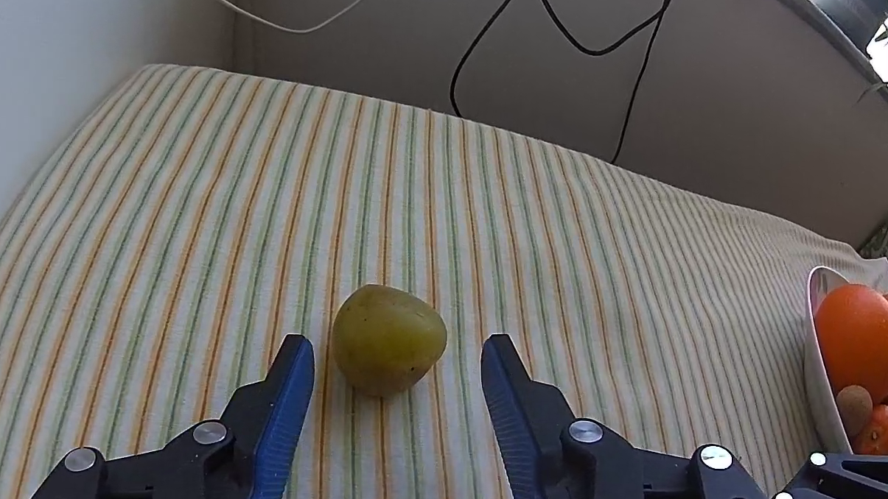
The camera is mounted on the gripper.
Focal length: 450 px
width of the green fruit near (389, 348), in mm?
Approximately 32 millimeters.

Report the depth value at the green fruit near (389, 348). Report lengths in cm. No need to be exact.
Approximately 12 centimeters.

